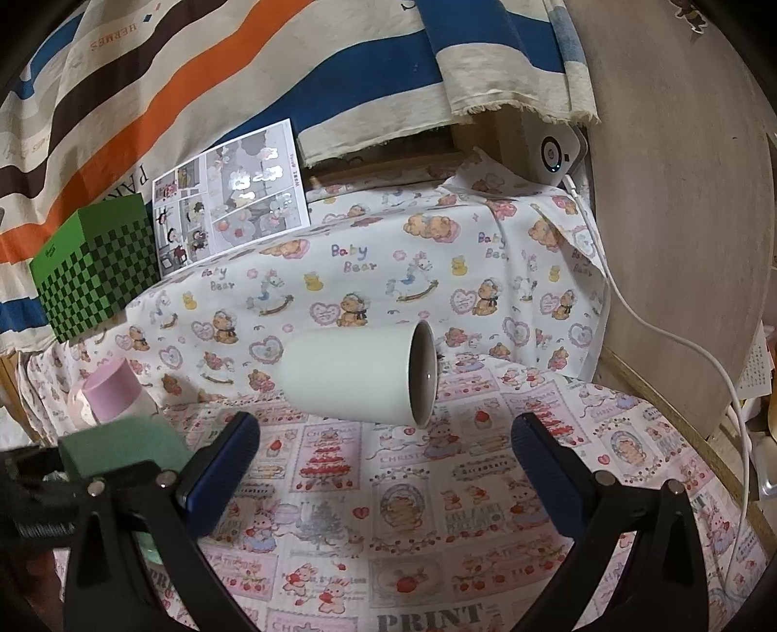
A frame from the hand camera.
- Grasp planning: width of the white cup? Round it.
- Approx. 7 cm
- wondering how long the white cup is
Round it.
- Approx. 13 cm
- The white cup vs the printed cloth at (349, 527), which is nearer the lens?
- The printed cloth
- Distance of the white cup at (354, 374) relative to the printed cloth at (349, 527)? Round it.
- Approx. 10 cm
